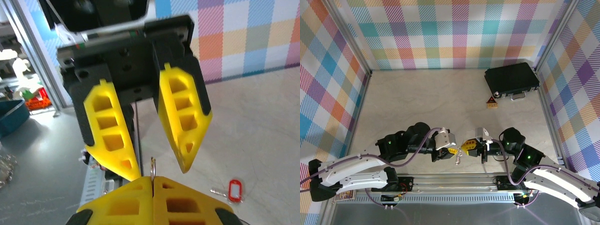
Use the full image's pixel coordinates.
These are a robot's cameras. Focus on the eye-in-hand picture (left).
Depth-wise, the spot at (67, 162) exceeds the red key at (234, 190) by 5.6 inches.
The spot at (54, 158) has a depth from the camera of 20.6 inches.
The distance between the lens and the spot at (251, 146) is 17.5 inches.
Along the camera's viewing axis, the spot at (95, 66) is 4.8 inches out.
How much farther the spot at (274, 40) is than the spot at (190, 143) from the camera: 24.1 inches.
